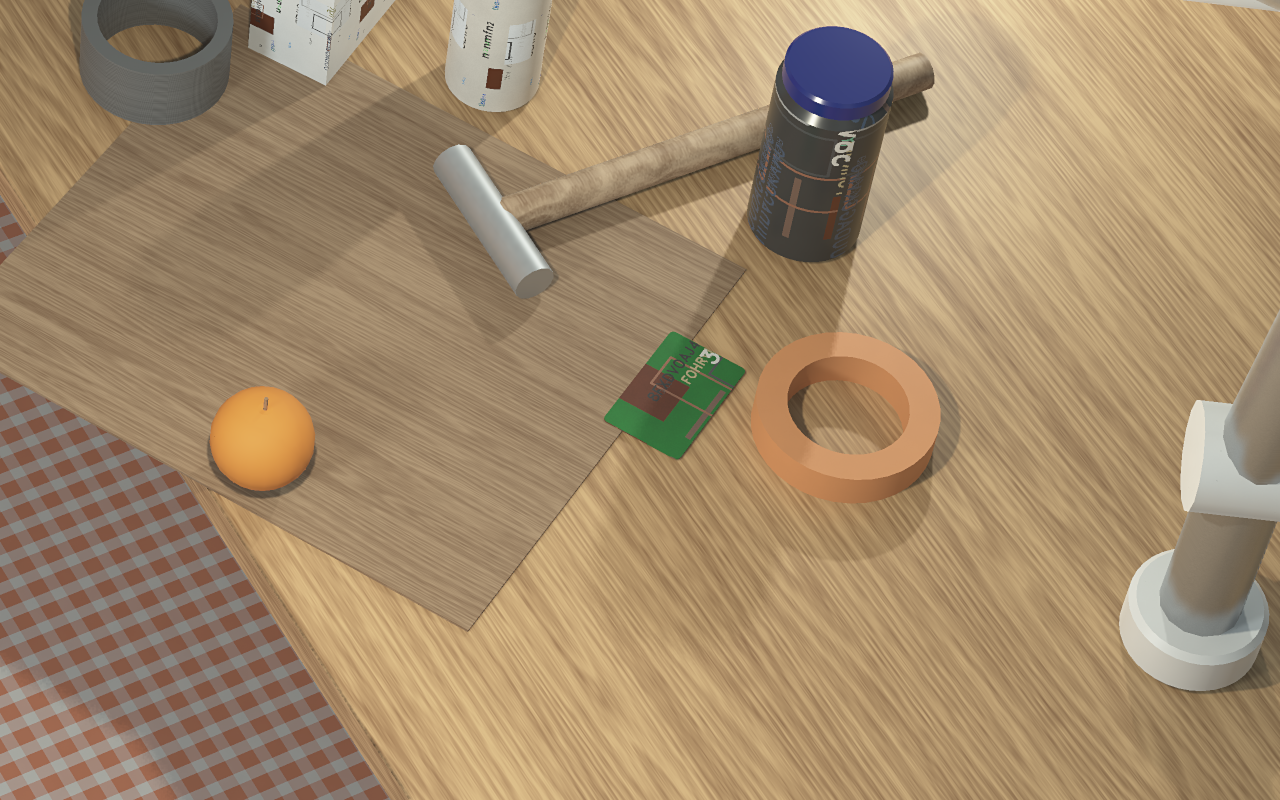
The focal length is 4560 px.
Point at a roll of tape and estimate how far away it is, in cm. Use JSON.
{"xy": [152, 81], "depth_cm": 285.7}
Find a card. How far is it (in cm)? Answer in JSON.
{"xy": [674, 395], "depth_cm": 280.6}
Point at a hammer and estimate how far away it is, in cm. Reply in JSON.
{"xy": [605, 182], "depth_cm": 287.6}
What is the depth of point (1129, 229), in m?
2.94
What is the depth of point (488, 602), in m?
2.69
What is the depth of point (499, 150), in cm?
291.2
